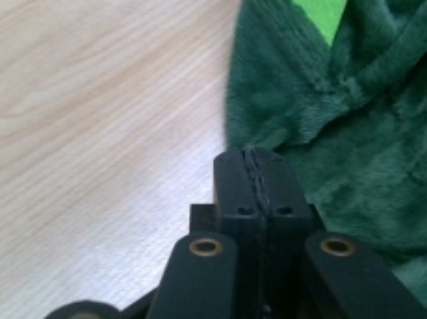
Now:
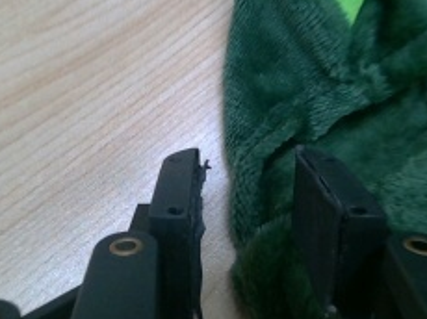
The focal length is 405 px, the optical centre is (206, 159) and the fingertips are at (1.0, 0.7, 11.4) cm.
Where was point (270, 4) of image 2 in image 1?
[263, 34]
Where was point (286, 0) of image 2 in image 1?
[276, 30]
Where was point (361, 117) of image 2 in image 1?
[337, 128]
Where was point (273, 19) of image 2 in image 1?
[267, 46]
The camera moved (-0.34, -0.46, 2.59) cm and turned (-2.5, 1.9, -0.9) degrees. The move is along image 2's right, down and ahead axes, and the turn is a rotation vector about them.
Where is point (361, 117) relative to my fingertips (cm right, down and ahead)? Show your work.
In image 1: (337, 128)
Lens distortion: small
Corrected for the turn = (337, 128) rotated by (2.5, -1.9, 0.9) degrees = (323, 113)
Shift in x = 323 - 361 = -38 px
Pixels from centre = 323 - 206 = 117 px
Depth = (focal length * move right - pixels from centre * move ahead) / shift = (405 * (-0.34) - 117 * 2.59) / (-38) = (-137.7 - 303.03) / (-38) = -440.73 / (-38) = 11.6 cm
Right of the camera = (x - centre x) * depth / focal length = (361 - 206) * 11.6 / 405 = 4.4 cm
Down from the camera = (y - centre y) * depth / focal length = (117 - 159) * 11.6 / 405 = -1.2 cm
From the fingertips = (right, down, depth) - fingertips = (4.4, -1.2, 11.6) - (1.0, 0.7, 11.4) = (3.4, -1.9, 0.2) cm
Would the fingertips close on that exact spot? maybe
